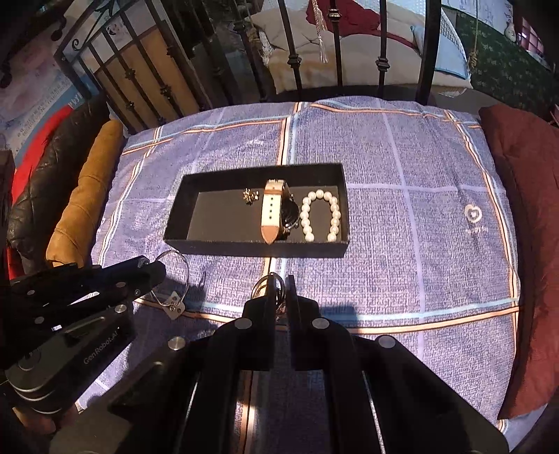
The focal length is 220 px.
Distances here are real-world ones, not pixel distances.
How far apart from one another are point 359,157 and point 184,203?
0.786 feet

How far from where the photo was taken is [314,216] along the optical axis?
0.798 feet

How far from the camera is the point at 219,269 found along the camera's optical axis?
233mm

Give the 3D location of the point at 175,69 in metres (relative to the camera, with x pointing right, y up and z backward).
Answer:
(-0.324, 0.496, -0.487)

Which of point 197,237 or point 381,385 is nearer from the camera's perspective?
point 381,385

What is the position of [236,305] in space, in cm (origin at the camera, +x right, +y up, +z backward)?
(-4.4, -8.4, -21.3)

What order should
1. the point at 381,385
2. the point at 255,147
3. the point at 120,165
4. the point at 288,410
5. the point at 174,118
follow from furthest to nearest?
the point at 174,118, the point at 120,165, the point at 255,147, the point at 288,410, the point at 381,385

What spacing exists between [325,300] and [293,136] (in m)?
0.236

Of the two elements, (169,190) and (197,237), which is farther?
(169,190)

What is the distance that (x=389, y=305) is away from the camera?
0.588 feet

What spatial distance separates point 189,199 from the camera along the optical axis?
10.70 inches

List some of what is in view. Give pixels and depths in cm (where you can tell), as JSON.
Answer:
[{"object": "beige strap", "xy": [273, 213], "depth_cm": 19.4}, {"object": "small gold brooch", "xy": [251, 196], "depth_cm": 26.5}, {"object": "pearl bracelet", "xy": [321, 217]}, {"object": "tag", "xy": [174, 309], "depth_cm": 21.7}, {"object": "black open tray", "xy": [255, 249], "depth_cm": 21.2}]

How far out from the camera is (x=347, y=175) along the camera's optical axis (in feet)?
0.847

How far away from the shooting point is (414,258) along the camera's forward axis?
19.4cm

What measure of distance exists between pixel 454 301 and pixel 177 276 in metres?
0.319

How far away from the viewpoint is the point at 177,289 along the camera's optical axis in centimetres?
22.9

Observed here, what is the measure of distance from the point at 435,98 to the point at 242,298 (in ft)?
5.317

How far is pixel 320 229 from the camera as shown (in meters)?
0.234
